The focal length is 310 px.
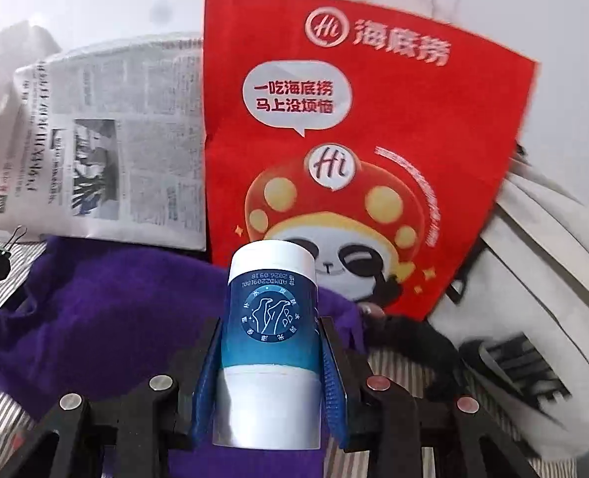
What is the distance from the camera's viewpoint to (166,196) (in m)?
0.264

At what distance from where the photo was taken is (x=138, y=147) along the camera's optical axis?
239 millimetres

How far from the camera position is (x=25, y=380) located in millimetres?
176

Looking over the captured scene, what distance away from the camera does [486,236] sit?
0.216 metres

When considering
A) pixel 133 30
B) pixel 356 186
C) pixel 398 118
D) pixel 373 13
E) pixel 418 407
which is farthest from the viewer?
pixel 133 30

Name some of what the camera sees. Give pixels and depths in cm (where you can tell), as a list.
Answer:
- bottle (271,341): 8.9 cm
- red bag (362,149): 20.1 cm
- towel (105,322): 24.9 cm
- white Nike bag (561,307)

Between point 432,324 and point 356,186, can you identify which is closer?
point 356,186

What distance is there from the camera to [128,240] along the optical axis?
0.277 m

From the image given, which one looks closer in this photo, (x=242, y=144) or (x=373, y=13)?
(x=373, y=13)

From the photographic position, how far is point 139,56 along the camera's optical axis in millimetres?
191

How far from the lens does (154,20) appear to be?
0.243 metres

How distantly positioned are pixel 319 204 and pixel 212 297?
13.9 cm

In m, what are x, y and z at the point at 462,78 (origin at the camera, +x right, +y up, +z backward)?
(0.110, 0.103, -0.155)

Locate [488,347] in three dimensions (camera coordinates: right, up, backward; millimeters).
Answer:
(174, -93, -217)

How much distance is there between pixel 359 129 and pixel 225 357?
16.6 cm

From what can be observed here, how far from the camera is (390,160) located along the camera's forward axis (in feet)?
0.657

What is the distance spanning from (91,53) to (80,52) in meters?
0.018

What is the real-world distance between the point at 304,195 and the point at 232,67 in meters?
0.110
